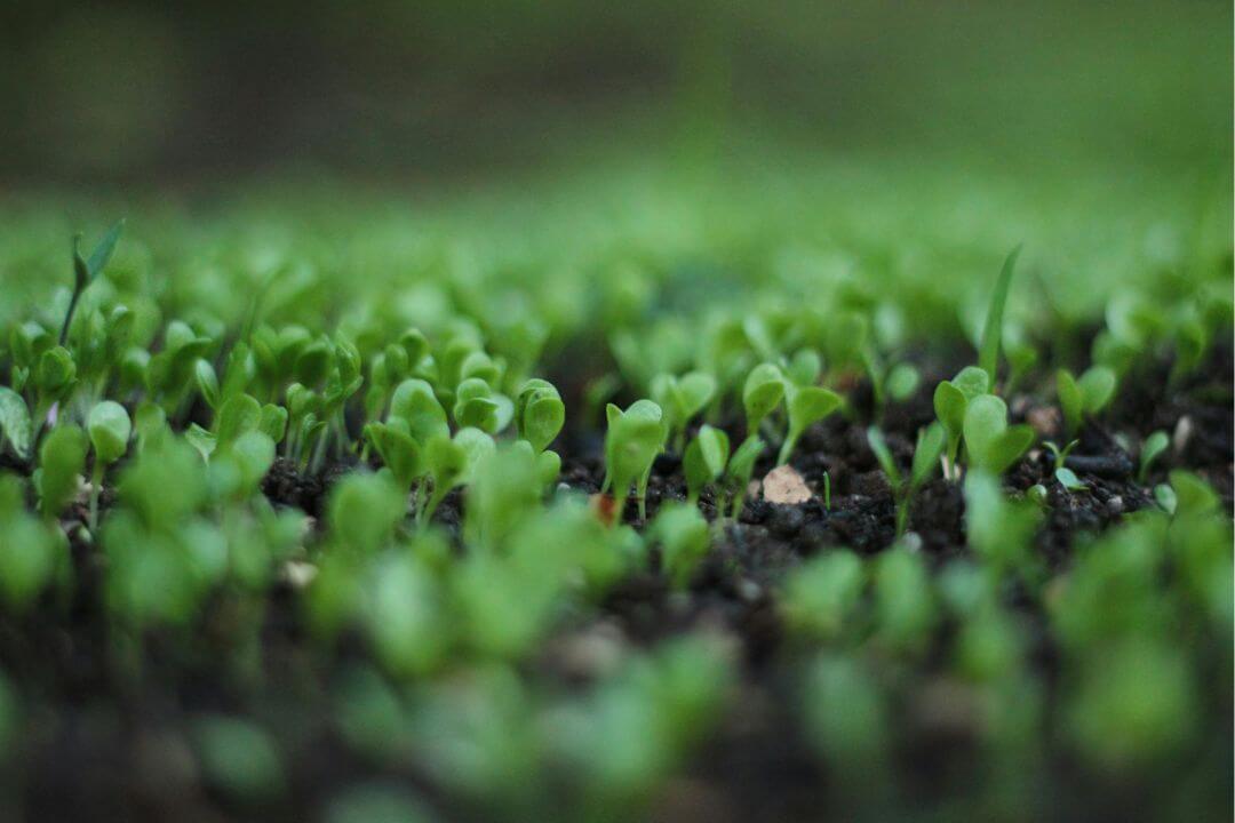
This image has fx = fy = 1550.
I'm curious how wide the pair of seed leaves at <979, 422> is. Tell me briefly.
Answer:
I'd estimate 0.009 m.
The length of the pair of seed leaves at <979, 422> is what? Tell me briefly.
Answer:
around 0.014 m
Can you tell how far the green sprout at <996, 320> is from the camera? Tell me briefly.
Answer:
The depth is 0.221 m.
